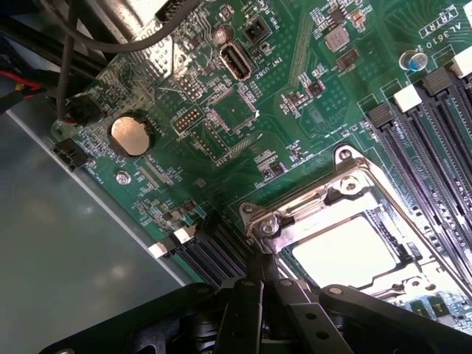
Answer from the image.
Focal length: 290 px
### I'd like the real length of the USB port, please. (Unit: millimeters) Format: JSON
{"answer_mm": 14}

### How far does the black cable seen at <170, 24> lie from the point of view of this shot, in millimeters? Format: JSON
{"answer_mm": 93}

